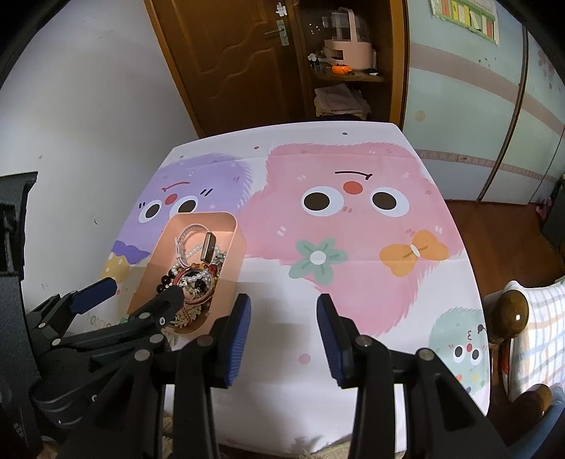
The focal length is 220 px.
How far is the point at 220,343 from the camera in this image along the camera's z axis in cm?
8.0

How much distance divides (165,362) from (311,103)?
1577 millimetres

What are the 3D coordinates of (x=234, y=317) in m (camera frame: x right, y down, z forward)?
(-0.023, 0.036, 0.098)

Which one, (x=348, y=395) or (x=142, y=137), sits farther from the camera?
(x=142, y=137)

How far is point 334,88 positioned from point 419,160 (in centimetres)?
106.4

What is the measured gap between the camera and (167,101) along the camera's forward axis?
1.060 meters

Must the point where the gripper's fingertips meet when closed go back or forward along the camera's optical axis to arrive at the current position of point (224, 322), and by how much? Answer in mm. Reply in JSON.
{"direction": "back", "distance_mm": 33}

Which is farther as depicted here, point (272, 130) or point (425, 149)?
point (425, 149)

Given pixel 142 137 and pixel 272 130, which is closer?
pixel 272 130

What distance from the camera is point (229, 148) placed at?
0.496m

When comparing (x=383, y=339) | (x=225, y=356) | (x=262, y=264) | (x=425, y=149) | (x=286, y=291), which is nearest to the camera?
(x=225, y=356)

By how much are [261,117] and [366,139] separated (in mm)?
1240

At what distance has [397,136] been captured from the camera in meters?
0.433

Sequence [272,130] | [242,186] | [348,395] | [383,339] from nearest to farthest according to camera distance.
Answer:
[348,395], [383,339], [242,186], [272,130]

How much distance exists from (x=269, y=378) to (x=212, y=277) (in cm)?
14.5

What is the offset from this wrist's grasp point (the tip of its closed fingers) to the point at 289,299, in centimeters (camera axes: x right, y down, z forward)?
(0.7, 3.2, 12.9)

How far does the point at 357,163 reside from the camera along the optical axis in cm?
38.5

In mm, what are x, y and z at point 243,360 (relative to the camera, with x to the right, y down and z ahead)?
(-46, 136, 221)

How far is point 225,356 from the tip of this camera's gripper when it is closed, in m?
0.061

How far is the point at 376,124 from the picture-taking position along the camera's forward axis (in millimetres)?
478

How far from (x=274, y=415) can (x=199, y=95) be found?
1741 millimetres

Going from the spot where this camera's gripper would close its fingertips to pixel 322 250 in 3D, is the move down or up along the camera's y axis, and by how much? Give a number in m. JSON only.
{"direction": "up", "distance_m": 0.026}

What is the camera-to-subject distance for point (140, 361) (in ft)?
0.197

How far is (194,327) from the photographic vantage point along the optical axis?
9.49 inches

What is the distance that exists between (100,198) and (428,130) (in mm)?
1530

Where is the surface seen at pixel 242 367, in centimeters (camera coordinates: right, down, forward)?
(-4.6, 14.2, 21.7)

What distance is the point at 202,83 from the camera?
3.728 feet
